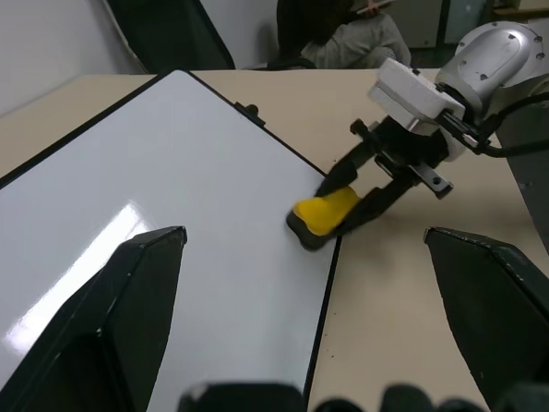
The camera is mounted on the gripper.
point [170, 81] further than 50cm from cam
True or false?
false
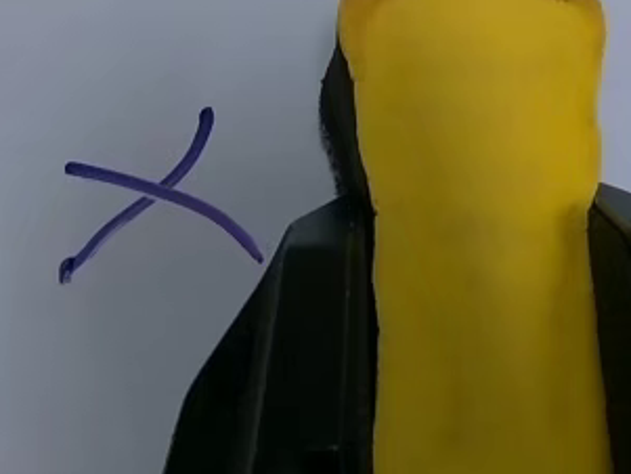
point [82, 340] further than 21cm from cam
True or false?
false
